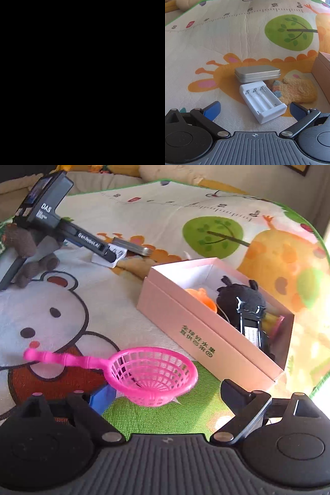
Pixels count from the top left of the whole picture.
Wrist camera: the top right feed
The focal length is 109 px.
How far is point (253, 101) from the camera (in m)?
0.171
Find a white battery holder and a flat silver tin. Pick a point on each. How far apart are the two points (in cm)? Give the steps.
White battery holder: pixel (263, 100), depth ~ 17.6 cm
Flat silver tin: pixel (257, 73), depth ~ 20.4 cm
Difference across the image ~ 4.7 cm
Depth difference = 20.4 - 17.6 = 2.8 cm
Straight-line distance = sqrt(difference across the image**2 + depth difference**2) = sqrt(4.7**2 + 2.8**2) = 5.5 cm
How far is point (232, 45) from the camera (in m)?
0.336
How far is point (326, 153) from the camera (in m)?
0.038
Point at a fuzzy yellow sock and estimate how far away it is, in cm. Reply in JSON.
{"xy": [296, 90], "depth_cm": 19.9}
